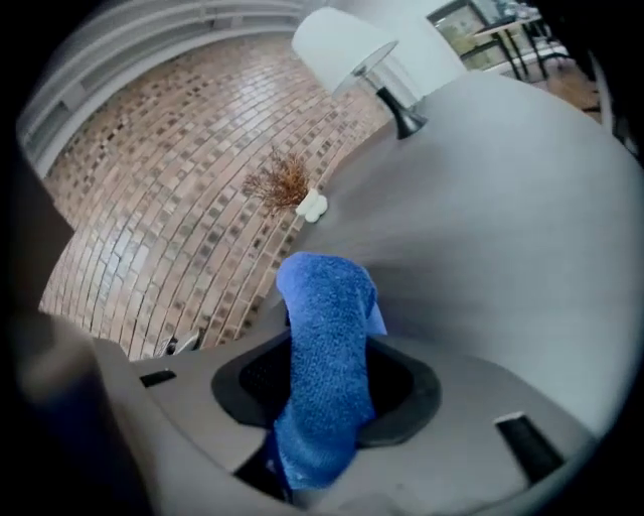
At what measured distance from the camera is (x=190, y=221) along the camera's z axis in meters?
0.526

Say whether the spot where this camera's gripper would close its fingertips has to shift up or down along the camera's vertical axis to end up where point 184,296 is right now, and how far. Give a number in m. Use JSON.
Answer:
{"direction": "down", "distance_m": 0.121}

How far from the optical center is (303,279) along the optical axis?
0.315 feet

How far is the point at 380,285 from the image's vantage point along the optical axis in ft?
0.563

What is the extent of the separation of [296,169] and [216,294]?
0.590m

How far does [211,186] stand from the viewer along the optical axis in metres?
0.573

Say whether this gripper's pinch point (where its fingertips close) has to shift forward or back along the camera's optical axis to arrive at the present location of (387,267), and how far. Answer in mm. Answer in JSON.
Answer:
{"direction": "forward", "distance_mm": 70}

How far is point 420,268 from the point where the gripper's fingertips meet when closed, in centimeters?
11.9

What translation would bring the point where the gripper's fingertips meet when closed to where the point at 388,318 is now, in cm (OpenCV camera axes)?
(7.4, 1.1, 3.3)

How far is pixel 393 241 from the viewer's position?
19.0 cm

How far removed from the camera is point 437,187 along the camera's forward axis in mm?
166

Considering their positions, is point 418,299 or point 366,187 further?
point 366,187

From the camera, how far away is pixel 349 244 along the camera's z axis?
27.6 centimetres

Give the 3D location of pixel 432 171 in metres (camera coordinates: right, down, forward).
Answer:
(0.168, -0.128, 0.186)

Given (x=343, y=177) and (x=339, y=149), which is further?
(x=339, y=149)

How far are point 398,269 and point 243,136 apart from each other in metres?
0.964

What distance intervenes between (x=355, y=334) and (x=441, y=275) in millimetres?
99

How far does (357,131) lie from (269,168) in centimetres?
94.6

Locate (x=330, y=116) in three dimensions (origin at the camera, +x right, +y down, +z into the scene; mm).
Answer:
(62, -1106, 956)

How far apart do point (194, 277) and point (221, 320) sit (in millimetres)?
221

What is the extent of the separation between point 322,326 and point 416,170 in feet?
0.929

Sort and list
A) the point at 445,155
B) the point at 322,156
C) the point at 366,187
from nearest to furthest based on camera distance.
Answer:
the point at 445,155, the point at 366,187, the point at 322,156

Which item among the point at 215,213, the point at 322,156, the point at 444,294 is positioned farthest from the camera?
the point at 322,156

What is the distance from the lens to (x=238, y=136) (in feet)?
2.062

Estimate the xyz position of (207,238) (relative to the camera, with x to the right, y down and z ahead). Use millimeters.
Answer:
(-499, -75, 564)

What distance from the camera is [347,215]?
35.0cm
